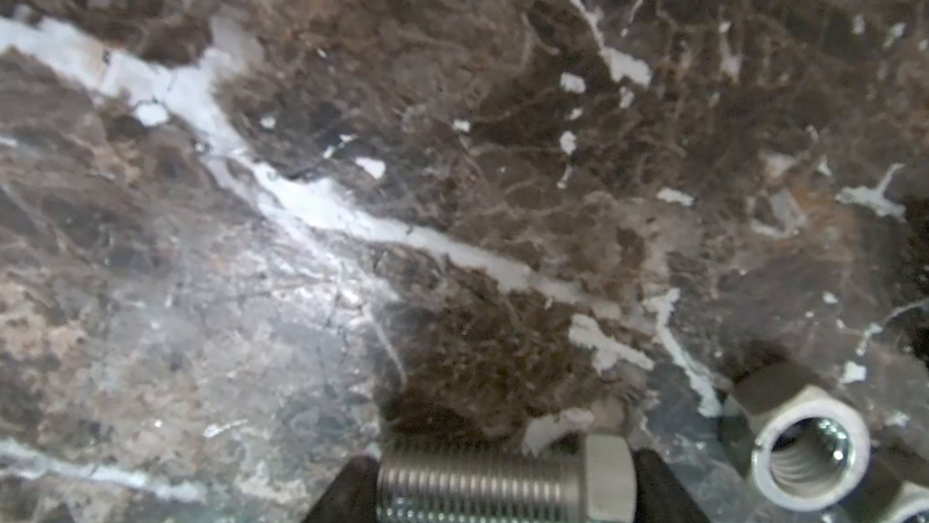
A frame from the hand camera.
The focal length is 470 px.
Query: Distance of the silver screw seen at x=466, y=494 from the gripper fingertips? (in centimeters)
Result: 1.0
